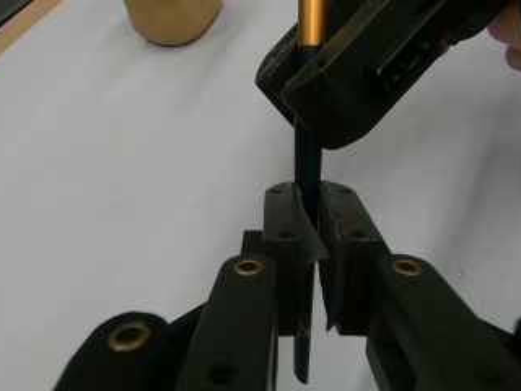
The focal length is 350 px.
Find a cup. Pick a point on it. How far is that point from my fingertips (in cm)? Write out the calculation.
Where the fingertips would meet: pixel (302, 219), depth ≈ 11.4 cm
Cup: pixel (171, 20), depth ≈ 27.9 cm
Ahead = object depth - fingertip depth = 27.9 - 11.4 = 16.5 cm
Right of the fingertips ≈ -8.9 cm
Down from the fingertips ≈ -14.7 cm
Total distance = √(ahead² + right² + down²) = √(16.5² + (-8.9)² + (-14.7)²) = 23.8 cm
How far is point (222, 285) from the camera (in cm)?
6.7
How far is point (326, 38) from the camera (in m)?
0.10
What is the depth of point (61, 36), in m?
0.35
